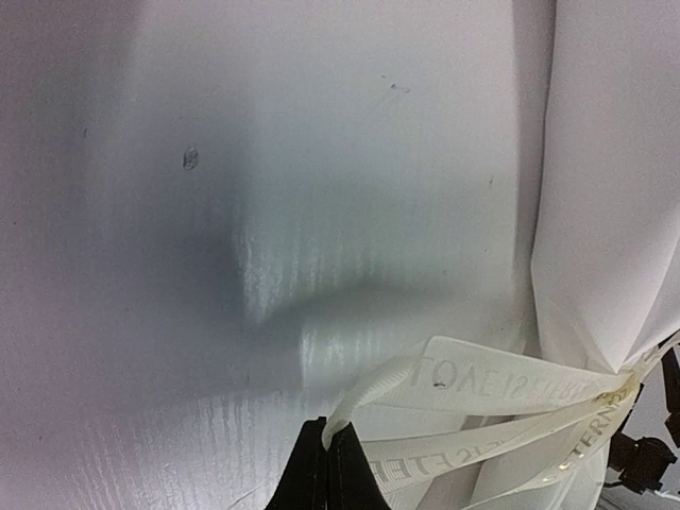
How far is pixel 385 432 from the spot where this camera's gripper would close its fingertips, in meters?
0.047

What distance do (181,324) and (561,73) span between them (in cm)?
17.9

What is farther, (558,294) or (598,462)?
(598,462)

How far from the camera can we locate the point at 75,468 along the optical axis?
77mm

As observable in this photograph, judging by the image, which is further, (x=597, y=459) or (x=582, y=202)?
(x=597, y=459)

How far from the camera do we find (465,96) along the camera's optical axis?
11.4 centimetres

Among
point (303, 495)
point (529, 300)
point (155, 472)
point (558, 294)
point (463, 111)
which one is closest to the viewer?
point (303, 495)

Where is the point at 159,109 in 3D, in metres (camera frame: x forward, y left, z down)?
(0.071, 0.039, -0.031)

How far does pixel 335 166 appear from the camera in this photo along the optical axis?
9.6cm

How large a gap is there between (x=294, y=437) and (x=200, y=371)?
0.045 meters

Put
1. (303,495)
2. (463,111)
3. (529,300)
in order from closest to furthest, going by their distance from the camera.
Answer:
1. (303,495)
2. (463,111)
3. (529,300)

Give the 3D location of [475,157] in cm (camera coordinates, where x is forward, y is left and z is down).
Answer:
(12.3, -5.3, -3.3)

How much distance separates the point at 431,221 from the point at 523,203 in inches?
2.33

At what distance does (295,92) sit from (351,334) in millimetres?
74

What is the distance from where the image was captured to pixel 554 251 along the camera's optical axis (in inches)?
5.75

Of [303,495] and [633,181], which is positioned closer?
[303,495]

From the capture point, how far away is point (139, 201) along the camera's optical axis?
0.244ft

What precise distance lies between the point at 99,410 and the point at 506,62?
0.185 metres

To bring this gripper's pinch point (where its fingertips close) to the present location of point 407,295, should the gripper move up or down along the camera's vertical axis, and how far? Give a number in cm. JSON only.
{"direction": "up", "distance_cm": 3.6}

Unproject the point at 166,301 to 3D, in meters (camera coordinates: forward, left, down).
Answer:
(0.083, 0.041, 0.013)

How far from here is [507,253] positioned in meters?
0.148

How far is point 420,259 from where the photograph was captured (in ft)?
0.396

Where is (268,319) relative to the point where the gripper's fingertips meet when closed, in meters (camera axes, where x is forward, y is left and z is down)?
(0.004, 0.018, -0.032)

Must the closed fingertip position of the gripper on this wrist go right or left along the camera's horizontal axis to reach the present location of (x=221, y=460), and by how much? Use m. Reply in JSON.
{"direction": "left", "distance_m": 0.036}

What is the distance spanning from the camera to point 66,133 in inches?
2.44

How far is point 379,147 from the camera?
4.01 inches

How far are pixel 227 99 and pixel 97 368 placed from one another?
0.075m
